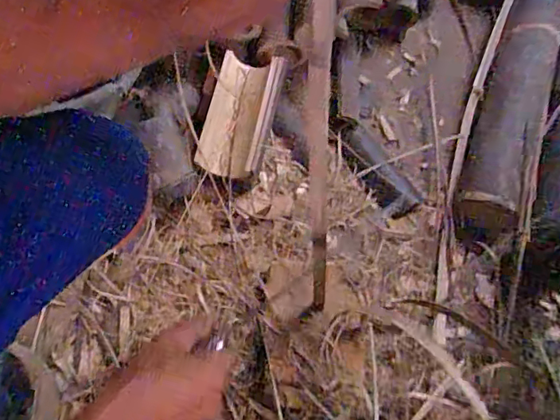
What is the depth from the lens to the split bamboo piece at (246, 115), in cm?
72.5
